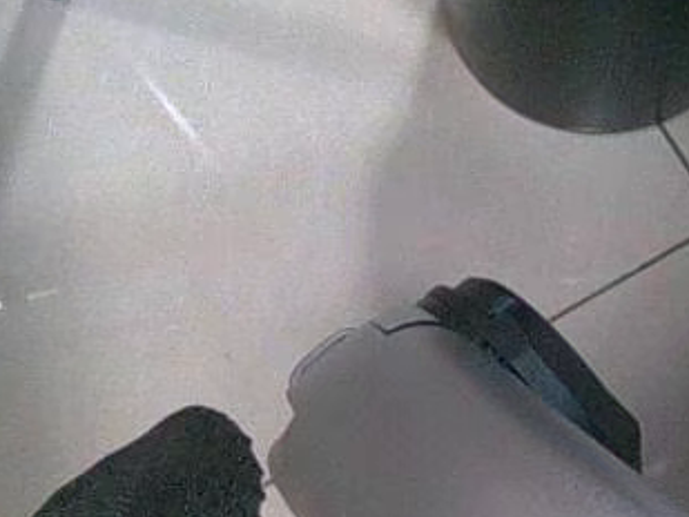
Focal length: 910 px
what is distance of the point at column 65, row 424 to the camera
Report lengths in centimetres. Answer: 60.6 centimetres.
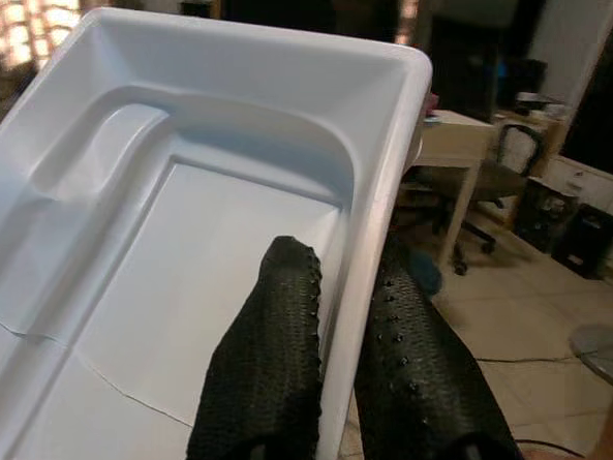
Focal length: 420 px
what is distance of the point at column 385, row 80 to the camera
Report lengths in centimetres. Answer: 10.7 centimetres.
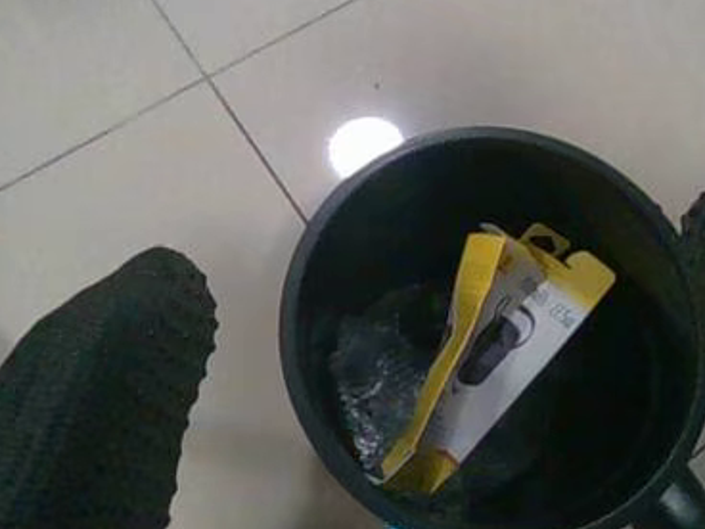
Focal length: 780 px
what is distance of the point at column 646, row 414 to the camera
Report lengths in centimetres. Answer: 50.5 centimetres.
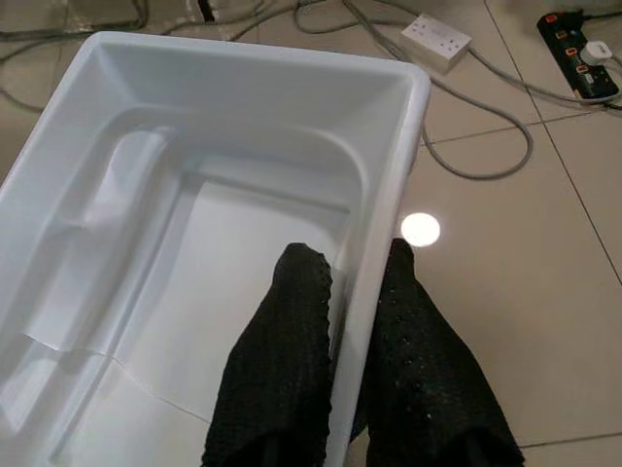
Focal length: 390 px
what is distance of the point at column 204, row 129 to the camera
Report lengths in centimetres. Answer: 12.6 centimetres.
